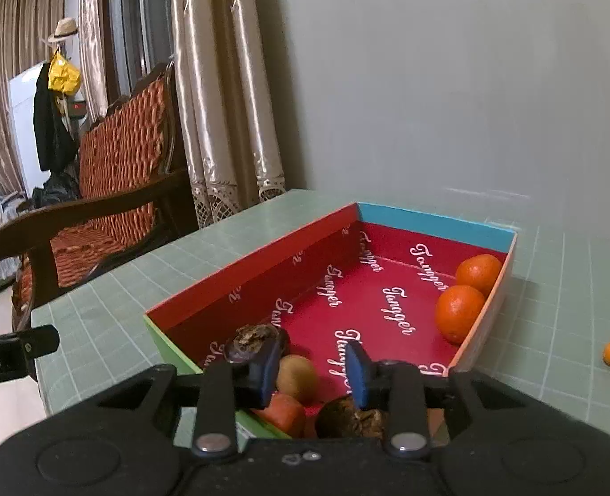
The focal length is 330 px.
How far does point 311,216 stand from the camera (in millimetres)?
494

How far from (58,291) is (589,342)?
2.851ft

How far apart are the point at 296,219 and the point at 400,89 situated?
28.3cm

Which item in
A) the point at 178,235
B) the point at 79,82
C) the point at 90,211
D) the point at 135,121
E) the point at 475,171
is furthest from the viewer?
the point at 79,82

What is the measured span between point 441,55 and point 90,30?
1.987 meters

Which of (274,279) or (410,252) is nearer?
(274,279)

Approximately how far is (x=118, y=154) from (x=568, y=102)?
1335 mm

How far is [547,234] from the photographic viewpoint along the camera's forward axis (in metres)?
0.341

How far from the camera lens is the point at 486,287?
0.734 ft

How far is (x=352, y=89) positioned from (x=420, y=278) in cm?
41.7

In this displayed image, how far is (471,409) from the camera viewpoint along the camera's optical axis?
0.061 meters

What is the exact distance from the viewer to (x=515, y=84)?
1.179 ft

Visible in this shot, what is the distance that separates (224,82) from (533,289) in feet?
2.159

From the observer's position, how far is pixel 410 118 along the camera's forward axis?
0.504 meters

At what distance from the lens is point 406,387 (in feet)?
0.249

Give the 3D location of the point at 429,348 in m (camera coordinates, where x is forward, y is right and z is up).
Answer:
(0.212, 0.088, -0.069)

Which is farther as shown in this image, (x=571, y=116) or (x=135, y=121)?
(x=135, y=121)

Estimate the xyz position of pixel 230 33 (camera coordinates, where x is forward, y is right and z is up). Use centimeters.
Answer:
(59.0, -16.0, 46.4)

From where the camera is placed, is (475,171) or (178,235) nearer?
(475,171)

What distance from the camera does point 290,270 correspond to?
284 mm

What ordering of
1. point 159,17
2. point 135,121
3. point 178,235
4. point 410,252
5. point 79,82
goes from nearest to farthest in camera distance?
point 410,252, point 178,235, point 135,121, point 159,17, point 79,82

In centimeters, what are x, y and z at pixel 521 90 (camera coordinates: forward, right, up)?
(35.7, 30.5, 23.1)

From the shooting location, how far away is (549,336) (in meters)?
0.197
